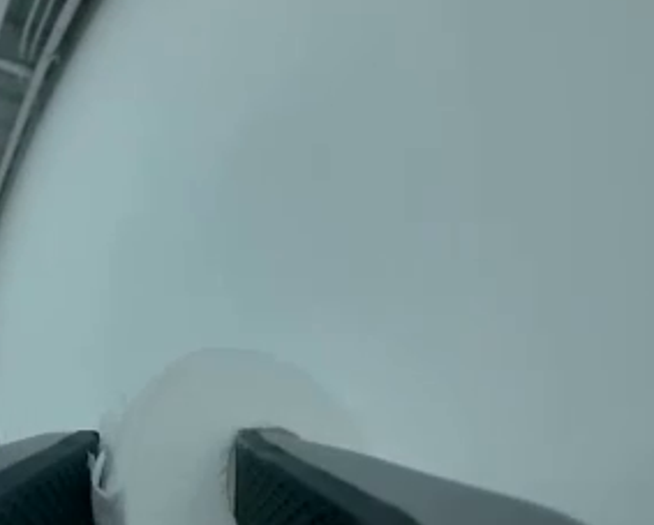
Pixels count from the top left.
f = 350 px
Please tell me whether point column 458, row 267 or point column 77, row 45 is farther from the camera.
point column 77, row 45
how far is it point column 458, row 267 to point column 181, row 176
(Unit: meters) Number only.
0.300
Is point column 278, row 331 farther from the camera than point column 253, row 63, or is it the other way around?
point column 253, row 63
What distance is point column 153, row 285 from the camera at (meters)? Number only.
0.363
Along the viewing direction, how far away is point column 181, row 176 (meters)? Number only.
0.367
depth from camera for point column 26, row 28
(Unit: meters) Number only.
0.873
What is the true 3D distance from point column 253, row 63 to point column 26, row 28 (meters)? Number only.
1.400
